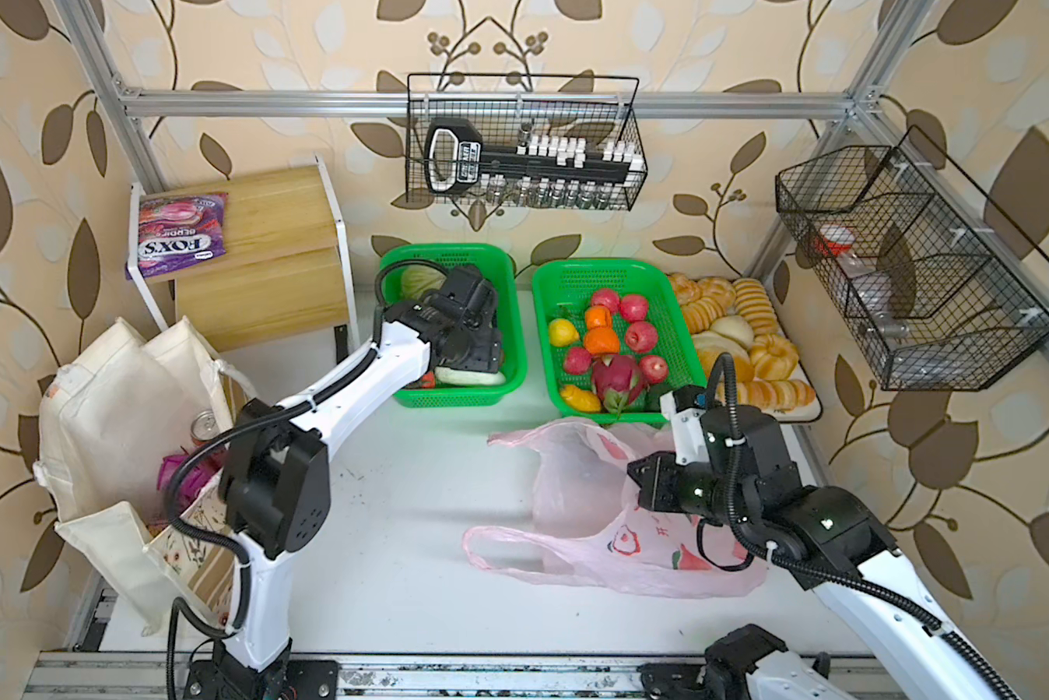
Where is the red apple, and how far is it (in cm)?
(642, 338), 106.8 cm
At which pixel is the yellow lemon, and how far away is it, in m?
(562, 332), 1.091 m
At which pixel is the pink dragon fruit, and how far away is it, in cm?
(617, 379), 96.7 cm
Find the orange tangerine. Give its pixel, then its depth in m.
(601, 339), 1.062 m
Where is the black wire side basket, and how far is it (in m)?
(941, 291), 0.738 m
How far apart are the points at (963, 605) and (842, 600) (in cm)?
48.5
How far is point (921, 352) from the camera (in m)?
0.637
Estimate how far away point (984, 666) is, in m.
0.416
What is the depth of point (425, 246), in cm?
116.0
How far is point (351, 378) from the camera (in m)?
0.569
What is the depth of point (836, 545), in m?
0.478
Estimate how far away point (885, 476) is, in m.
0.885
